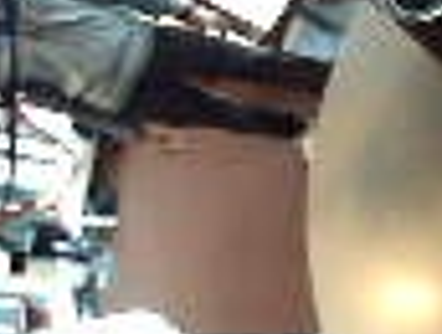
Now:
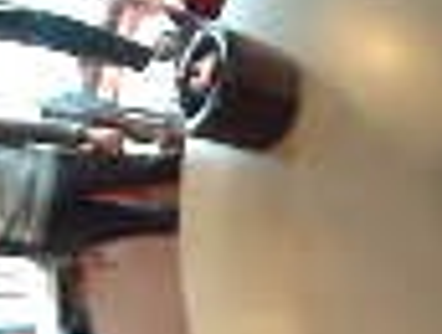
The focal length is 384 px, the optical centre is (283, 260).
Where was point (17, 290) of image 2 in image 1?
[45, 155]
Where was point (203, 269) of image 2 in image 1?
[340, 167]
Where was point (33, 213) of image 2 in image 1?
[118, 79]
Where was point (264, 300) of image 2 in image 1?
[417, 207]
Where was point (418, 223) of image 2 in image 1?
out of view
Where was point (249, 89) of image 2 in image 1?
out of view
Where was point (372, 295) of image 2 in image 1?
out of view
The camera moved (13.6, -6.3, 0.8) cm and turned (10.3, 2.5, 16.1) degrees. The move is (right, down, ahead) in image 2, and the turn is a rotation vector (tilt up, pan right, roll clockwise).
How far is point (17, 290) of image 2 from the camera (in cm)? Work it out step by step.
In image 1: (45, 155)
Lens distortion: too large to triangulate
Estimated depth ≈ 490.7 cm
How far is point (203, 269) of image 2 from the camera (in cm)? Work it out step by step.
In image 1: (340, 167)
Lens distortion: small
Corrected for the turn = (340, 167) rotated by (-10.3, -2.5, -16.1) degrees = (304, 228)
Disparity in x = 304 − 203 = 101 px
Pixels from centre = 304 − 283 = 21 px
Depth = (focal length × move right − pixels from centre × move ahead) / disparity = (384 × 13.6 − 21 × 0.8) / 101 = (5222.4 − 16.8) / 101 = 5205.6 / 101 = 51.5 cm
